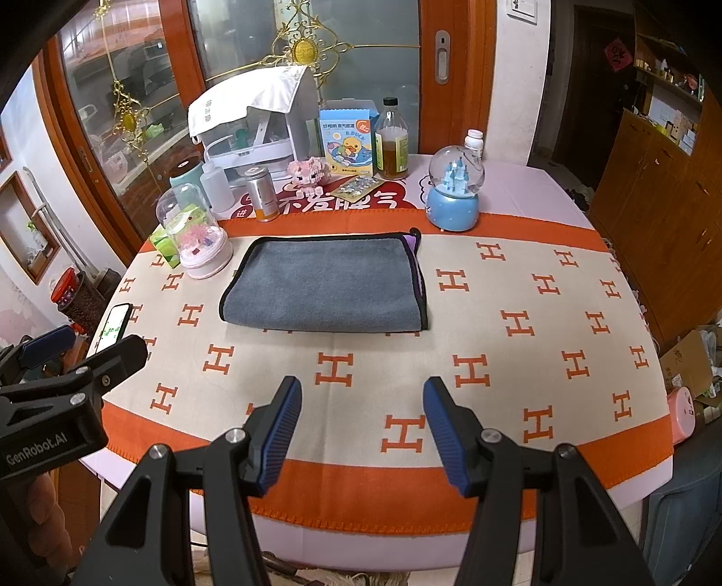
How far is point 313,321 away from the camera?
356 millimetres

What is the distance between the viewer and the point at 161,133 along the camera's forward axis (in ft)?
3.85

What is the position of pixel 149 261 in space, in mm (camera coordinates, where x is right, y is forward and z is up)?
(-503, 505, 116)

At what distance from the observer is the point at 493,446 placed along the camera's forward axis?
7.3 centimetres

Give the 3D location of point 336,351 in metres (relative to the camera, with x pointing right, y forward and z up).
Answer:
(-0.033, 0.353, -0.054)

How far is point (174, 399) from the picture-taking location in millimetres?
318

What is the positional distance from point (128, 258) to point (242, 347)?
1.27m

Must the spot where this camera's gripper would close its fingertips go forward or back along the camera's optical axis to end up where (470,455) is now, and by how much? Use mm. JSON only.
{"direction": "back", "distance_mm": 57}

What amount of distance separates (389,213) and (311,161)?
206 mm

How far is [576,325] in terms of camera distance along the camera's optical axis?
34.1 cm

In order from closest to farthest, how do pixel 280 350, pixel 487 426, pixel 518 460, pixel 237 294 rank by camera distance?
pixel 518 460 → pixel 487 426 → pixel 280 350 → pixel 237 294

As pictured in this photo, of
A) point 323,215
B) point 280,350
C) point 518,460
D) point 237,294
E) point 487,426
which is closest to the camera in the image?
point 518,460

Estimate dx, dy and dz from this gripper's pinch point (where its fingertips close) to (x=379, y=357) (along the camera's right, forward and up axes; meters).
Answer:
(0.021, 0.214, -0.023)

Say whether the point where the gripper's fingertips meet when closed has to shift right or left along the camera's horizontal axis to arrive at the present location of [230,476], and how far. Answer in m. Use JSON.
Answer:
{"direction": "left", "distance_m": 0.038}

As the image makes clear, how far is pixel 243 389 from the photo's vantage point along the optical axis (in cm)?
32.7

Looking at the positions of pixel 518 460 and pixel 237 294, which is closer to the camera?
pixel 518 460

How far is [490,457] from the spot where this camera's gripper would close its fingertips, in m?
0.07

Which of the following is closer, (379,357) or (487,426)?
(487,426)

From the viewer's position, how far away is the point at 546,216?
1.637 feet

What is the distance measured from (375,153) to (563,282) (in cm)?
48.2

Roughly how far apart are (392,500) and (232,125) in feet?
2.66

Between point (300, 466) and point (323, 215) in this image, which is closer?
point (300, 466)

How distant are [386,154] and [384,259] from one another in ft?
0.94

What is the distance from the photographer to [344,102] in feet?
1.57

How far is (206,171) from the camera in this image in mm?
497

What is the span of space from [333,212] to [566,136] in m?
3.30

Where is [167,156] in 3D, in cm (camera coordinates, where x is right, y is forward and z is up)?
(-123.2, 121.8, 97.4)
